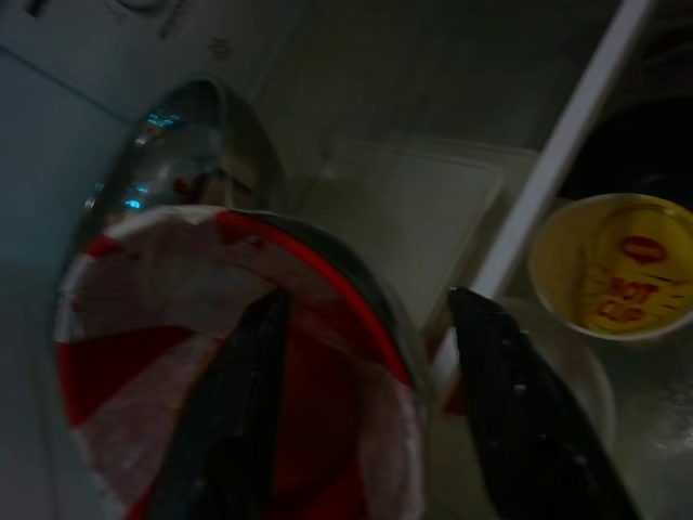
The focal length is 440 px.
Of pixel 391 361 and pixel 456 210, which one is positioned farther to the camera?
pixel 456 210

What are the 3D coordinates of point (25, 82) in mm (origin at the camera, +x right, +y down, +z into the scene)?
(-232, -124, 311)

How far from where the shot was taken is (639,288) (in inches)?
9.76

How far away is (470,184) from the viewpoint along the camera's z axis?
34.2 centimetres

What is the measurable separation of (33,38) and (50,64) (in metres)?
0.018

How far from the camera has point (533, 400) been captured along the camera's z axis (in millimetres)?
72

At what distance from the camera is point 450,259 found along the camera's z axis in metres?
0.324

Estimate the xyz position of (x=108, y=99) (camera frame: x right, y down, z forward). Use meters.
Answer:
(-0.192, -0.125, 0.346)

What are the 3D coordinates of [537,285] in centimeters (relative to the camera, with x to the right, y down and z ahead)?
(11.4, 1.7, 26.9)

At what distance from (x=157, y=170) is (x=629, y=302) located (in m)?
0.311

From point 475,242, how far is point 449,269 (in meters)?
0.029

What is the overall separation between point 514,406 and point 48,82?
383 mm

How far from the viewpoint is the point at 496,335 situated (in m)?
0.084

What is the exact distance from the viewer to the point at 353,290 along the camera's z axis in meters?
0.104

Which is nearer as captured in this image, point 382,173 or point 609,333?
point 609,333

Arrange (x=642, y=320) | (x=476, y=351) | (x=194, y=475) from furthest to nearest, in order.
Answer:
(x=642, y=320) → (x=476, y=351) → (x=194, y=475)

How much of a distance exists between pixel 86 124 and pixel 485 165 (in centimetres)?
31.3

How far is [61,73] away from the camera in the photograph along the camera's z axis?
0.324 metres

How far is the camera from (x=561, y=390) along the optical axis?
0.074 m

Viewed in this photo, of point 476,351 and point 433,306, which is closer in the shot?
point 476,351

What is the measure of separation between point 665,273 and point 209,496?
0.260 metres

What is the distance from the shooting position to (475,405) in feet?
0.290

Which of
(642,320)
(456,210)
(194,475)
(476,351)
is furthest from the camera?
(456,210)
